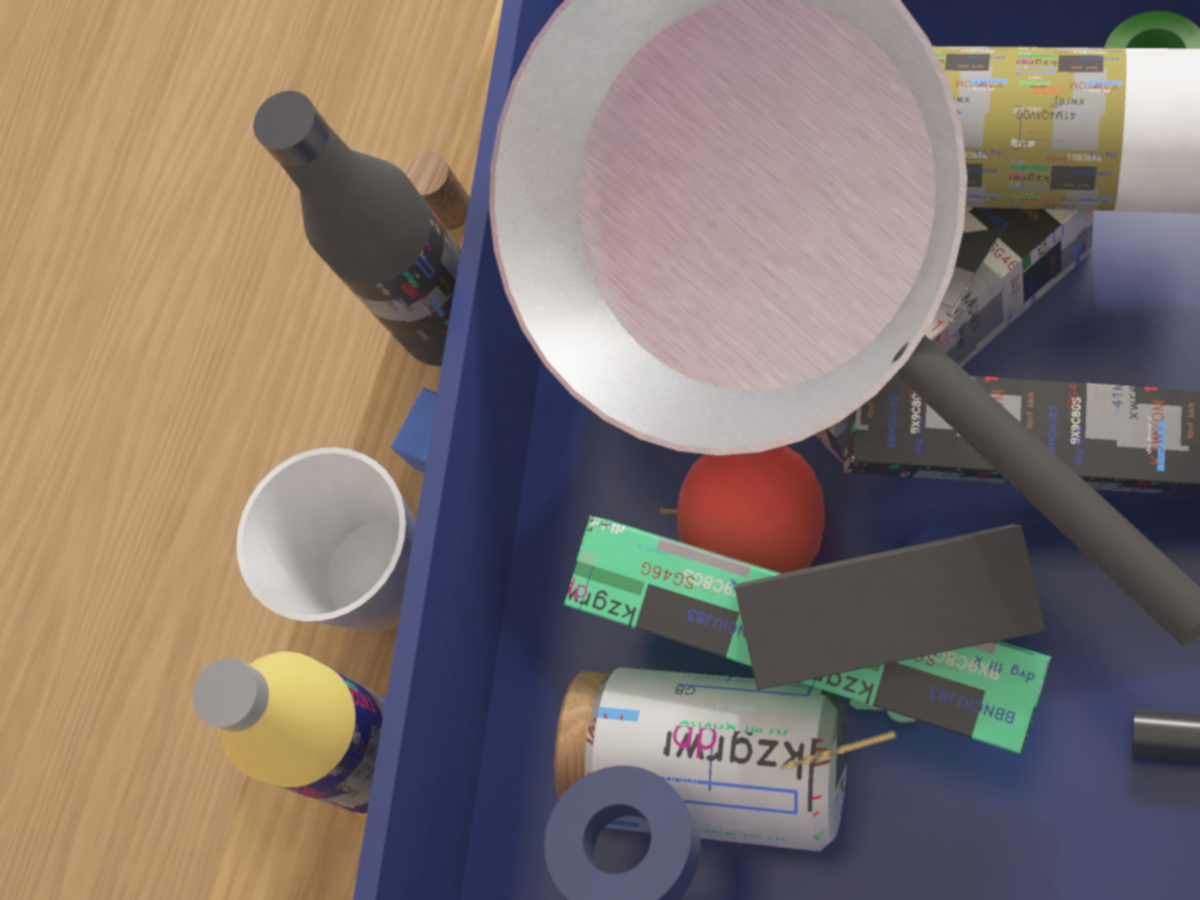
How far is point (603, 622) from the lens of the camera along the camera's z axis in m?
0.909

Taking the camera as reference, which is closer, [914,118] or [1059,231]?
[914,118]

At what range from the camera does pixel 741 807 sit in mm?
793

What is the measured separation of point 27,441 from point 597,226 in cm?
144.6

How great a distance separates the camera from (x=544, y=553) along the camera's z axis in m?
0.930

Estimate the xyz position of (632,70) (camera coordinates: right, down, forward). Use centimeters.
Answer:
(1.6, -18.7, 84.8)

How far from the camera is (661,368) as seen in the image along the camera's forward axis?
854 mm

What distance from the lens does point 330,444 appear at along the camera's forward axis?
2.021 metres

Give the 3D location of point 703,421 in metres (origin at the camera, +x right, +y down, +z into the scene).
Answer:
(0.049, -0.014, 0.821)

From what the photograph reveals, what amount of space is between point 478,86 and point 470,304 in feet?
0.775

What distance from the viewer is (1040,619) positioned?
745 mm

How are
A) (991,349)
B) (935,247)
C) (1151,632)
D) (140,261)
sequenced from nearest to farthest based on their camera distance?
1. (935,247)
2. (1151,632)
3. (991,349)
4. (140,261)

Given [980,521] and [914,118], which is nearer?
[914,118]

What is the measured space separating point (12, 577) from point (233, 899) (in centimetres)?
126.5

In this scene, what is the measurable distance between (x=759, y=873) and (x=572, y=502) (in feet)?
0.724

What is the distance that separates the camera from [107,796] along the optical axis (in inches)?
76.59

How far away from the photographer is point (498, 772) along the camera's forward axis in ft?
2.943

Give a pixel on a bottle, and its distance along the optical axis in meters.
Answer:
[295,725], 0.771 meters
